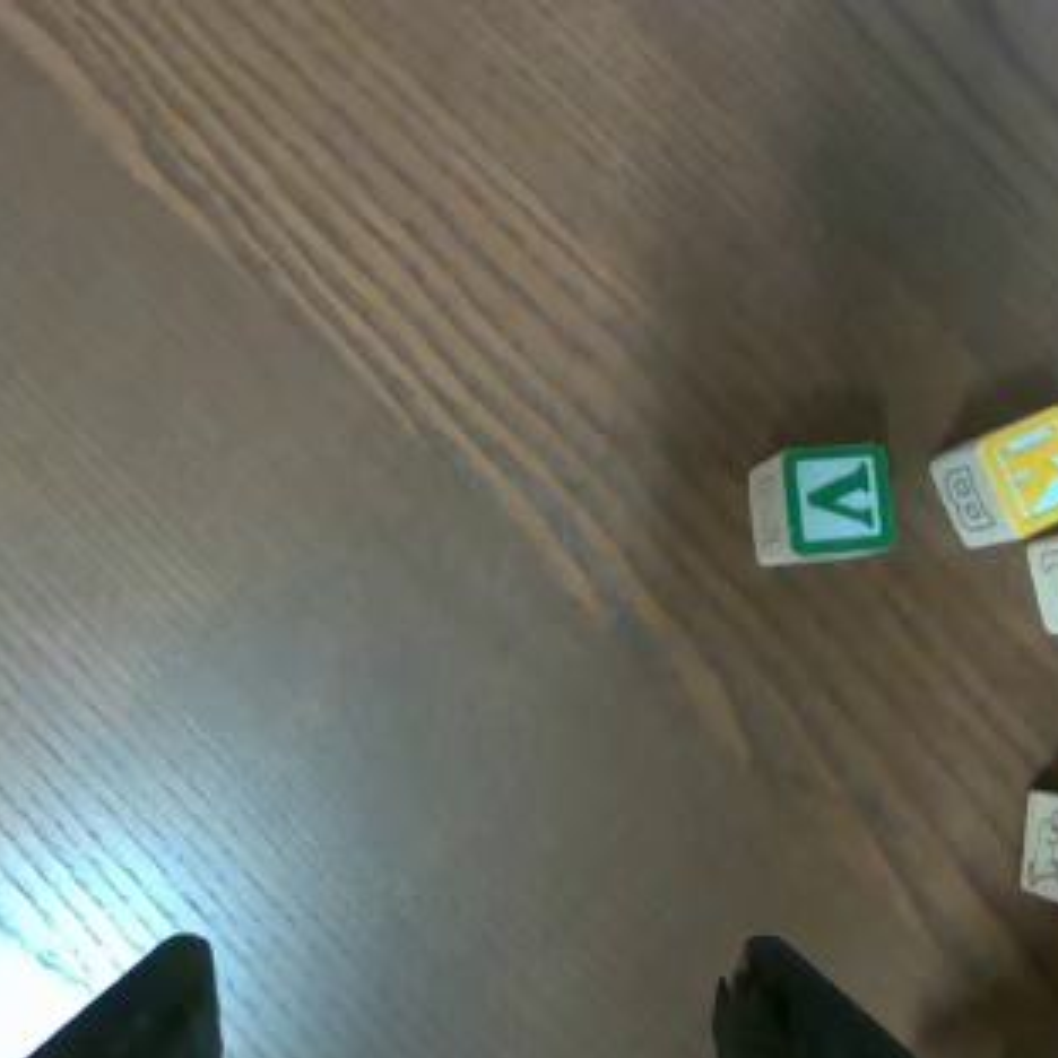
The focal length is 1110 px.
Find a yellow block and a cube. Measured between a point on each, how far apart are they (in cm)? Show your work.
Yellow block: pixel (1039, 462), depth ≈ 31.2 cm
Cube: pixel (818, 490), depth ≈ 30.8 cm
Difference across the image ≈ 6.5 cm
Depth difference = 31.2 − 30.8 = 0.4 cm
Total distance = √(difference across the image² + depth difference²) = √(6.5² + 0.4²) = 6.5 cm
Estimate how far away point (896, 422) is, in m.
0.341
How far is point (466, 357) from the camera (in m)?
0.335
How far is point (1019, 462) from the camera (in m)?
0.312
